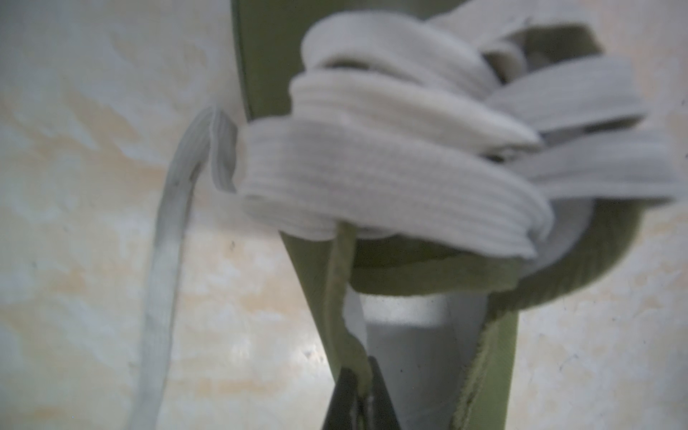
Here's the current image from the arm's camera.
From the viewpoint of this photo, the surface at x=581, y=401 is 18.6 cm away.
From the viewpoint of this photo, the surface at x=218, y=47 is 10.4 cm away.
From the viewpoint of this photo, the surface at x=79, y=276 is 11.4 cm away.
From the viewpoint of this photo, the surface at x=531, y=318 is 16.0 cm away.
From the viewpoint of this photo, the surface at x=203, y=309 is 12.7 cm away.
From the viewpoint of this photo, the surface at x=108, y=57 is 9.9 cm away.
